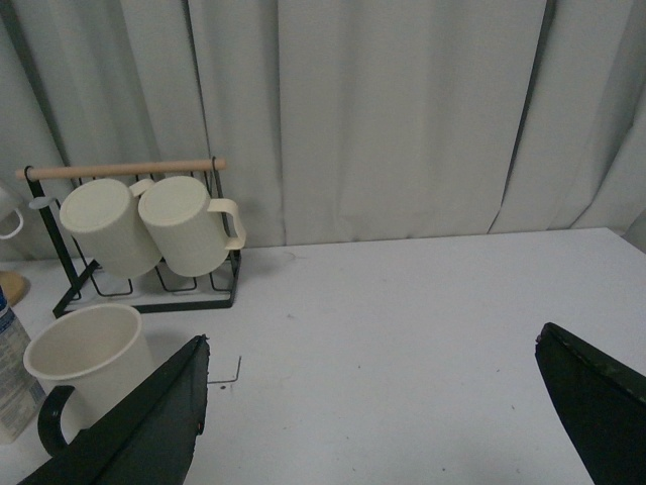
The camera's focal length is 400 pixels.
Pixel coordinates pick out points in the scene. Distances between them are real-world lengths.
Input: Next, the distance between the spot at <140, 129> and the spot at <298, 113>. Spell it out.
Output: Twenty centimetres.
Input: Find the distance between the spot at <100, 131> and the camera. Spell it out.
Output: Fifty centimetres.
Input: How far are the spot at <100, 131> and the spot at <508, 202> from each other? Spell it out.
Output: Fifty-nine centimetres.
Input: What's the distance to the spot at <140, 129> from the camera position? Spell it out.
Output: Fifty-one centimetres.
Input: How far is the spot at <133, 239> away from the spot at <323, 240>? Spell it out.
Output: Twenty-nine centimetres.
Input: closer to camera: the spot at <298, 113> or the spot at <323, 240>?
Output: The spot at <298, 113>.
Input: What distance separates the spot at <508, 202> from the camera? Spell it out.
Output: Sixty-two centimetres.
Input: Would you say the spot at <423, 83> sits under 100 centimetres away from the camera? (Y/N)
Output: Y.
